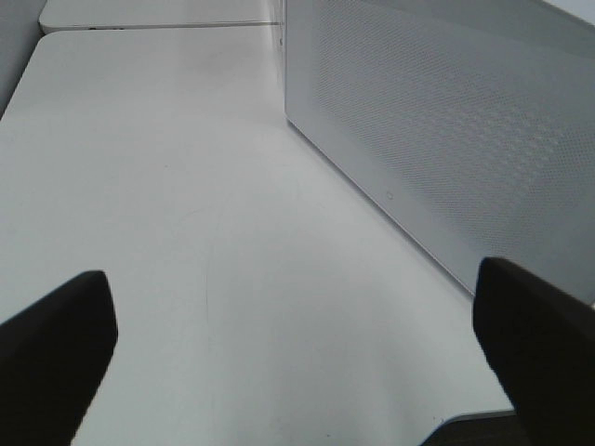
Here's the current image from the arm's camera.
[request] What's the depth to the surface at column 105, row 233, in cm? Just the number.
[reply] 45.0
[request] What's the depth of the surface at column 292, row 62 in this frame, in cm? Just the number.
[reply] 48.8
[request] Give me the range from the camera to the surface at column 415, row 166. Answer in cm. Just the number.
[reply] 39.6
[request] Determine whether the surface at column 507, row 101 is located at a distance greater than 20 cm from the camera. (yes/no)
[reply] Yes.
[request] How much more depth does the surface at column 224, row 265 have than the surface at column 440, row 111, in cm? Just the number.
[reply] 8.3
